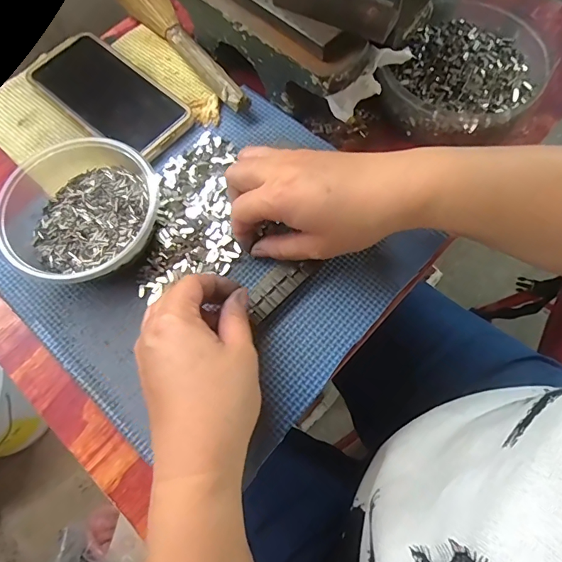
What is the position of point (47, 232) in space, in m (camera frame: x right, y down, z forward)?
(-0.179, -0.037, 0.329)

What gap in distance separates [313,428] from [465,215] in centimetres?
83.1

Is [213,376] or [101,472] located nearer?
[213,376]

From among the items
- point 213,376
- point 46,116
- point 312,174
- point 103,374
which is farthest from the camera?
point 46,116

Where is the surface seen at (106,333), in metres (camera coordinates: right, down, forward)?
(-0.129, 0.039, 0.319)

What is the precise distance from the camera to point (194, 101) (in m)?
0.395

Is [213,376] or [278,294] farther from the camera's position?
[278,294]

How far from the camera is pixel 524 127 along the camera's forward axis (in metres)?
0.383

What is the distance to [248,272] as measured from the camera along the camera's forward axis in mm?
333

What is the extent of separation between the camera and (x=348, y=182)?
0.264 m

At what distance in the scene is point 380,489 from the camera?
31.0cm

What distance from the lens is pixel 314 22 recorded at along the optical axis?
0.314 metres

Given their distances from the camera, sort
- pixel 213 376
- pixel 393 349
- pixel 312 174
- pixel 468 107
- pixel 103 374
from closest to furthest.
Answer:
pixel 213 376, pixel 312 174, pixel 103 374, pixel 468 107, pixel 393 349

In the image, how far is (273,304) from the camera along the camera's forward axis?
0.310 meters

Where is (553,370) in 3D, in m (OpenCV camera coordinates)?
(0.283, 0.092, 0.446)

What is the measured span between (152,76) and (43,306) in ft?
0.773

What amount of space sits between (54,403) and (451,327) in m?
0.394

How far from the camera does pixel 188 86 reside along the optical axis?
403 mm

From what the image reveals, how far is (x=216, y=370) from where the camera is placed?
22.5cm

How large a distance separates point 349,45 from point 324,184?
0.136 meters

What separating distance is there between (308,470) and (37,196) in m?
0.360

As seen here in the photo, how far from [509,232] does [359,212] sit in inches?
4.01
